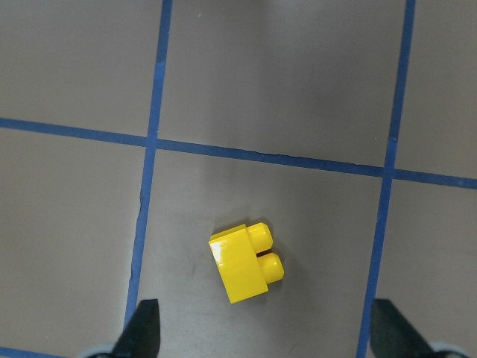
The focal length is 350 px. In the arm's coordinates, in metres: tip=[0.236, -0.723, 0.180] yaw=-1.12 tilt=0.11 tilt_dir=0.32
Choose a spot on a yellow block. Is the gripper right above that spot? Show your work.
Yellow block: pixel (246, 272)
Going straight down, the gripper lands at: (253, 242)
Offset right in the picture ~ -0.007 m
Offset up in the picture ~ -0.028 m
Picture right, in the arm's axes = (cos(yaw), sin(yaw)) = (cos(-1.12), sin(-1.12)) = (0.436, -0.900)
Picture up, in the arm's axes = (-sin(yaw), cos(yaw)) = (0.900, 0.436)
Move = offset right * picture right + offset up * picture up = -0.007 * (0.436, -0.900) + (-0.028) * (0.900, 0.436) = (-0.028, -0.006) m
Target = tip + move = (0.236, -0.723) + (-0.028, -0.006) = (0.208, -0.729) m
Length of the move = sqrt((-0.028)**2 + (-0.006)**2) = 0.029 m
Lined up (within 0.02 m)? 0.029 >= 0.02, so no
